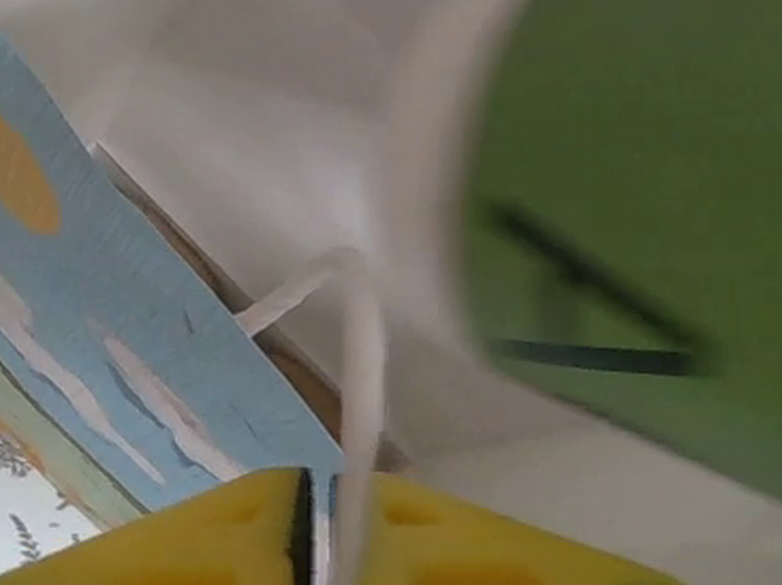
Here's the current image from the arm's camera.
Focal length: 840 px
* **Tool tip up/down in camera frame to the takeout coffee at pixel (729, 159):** Up.
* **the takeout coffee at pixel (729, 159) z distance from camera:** 85 mm.
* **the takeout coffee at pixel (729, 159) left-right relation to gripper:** Right.
